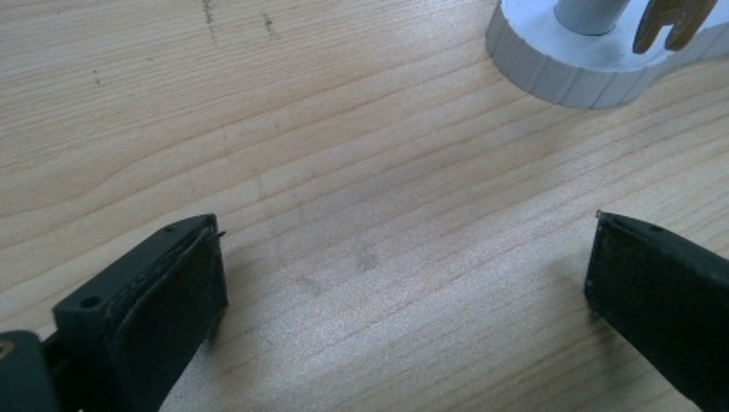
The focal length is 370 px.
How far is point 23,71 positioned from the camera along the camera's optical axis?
0.131 m

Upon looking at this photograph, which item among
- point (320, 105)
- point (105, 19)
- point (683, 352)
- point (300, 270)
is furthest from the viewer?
point (105, 19)

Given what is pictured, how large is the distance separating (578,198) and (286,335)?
0.292 feet

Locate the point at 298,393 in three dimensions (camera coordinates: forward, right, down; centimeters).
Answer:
(8.5, -1.5, 4.3)

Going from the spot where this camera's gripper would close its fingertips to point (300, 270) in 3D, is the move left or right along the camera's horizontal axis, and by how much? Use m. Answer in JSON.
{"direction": "left", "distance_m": 0.027}

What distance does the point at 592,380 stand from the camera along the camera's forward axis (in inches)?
3.38

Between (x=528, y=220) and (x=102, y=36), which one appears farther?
(x=102, y=36)

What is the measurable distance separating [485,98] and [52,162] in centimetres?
13.9

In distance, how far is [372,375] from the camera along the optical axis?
0.285 ft

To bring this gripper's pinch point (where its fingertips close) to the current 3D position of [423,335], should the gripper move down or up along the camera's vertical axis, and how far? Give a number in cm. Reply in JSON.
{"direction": "down", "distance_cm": 2.4}

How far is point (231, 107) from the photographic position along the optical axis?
123 mm

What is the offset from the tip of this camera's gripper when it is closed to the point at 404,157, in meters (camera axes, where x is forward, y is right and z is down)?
(0.000, 0.003, -0.022)

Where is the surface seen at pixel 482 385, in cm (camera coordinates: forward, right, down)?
(8.6, 2.7, 4.1)

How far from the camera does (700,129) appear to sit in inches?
4.63

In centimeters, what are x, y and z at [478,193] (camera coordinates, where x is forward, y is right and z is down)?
(10.8, 3.3, -0.4)

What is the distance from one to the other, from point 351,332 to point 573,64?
0.101 m

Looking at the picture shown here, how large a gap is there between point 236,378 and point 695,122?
15.5 cm

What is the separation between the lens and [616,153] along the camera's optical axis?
114mm

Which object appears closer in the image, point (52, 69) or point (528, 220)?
point (528, 220)

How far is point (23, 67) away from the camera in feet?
0.433

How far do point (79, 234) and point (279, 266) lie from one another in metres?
0.058

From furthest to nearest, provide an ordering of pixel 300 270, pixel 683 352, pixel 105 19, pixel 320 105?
pixel 105 19 > pixel 320 105 > pixel 300 270 > pixel 683 352

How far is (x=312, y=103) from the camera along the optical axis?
12.4 cm

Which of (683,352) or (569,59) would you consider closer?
(683,352)

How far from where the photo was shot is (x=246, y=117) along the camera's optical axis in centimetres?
12.1

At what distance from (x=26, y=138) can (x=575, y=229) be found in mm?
169

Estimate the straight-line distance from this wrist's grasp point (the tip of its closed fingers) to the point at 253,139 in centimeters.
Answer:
5.3
